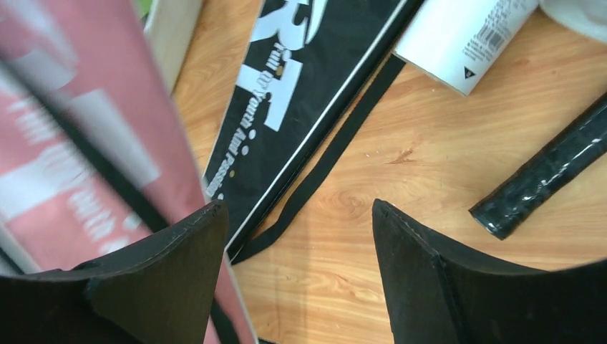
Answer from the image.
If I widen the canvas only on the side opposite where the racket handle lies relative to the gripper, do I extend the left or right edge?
Left
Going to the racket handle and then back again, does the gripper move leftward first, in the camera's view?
No
